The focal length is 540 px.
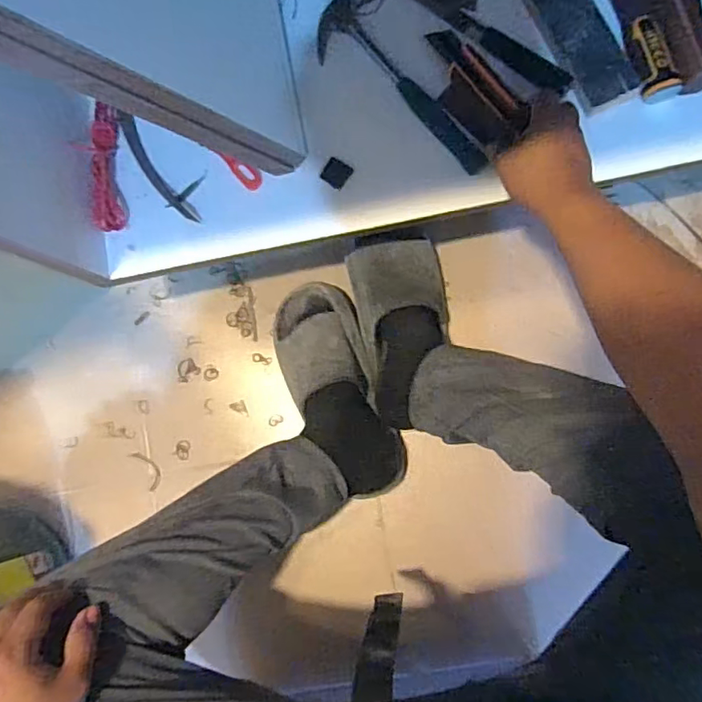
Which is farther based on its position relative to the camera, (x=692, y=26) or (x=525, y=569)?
(x=525, y=569)

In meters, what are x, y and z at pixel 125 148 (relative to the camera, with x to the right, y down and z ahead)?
(-0.247, -0.222, 0.607)

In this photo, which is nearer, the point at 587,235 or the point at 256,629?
the point at 587,235

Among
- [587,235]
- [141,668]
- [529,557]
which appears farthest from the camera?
[529,557]

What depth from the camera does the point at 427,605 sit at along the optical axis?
69.8 cm

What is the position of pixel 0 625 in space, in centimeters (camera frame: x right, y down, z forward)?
(-27.7, 21.7, 44.2)

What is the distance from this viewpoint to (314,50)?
610mm

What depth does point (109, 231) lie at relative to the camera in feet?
2.021

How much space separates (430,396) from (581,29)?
1.409ft

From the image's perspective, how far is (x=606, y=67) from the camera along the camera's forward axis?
56.8 centimetres

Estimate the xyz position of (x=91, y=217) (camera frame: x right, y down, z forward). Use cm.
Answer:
(-28.1, -14.6, 60.1)

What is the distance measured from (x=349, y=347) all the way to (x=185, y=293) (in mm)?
268

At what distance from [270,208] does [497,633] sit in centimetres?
60.0

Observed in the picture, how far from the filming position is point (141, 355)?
0.785 meters

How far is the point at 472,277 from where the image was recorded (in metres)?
0.738

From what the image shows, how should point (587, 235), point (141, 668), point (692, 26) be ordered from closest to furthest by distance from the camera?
1. point (587, 235)
2. point (141, 668)
3. point (692, 26)

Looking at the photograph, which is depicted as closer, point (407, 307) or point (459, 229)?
point (407, 307)

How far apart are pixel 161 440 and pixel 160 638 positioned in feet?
1.025

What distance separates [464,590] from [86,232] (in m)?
0.632

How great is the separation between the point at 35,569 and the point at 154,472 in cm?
17.2

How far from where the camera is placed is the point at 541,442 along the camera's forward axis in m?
0.531

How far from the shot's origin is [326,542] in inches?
28.21

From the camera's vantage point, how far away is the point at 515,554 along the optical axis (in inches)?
27.55
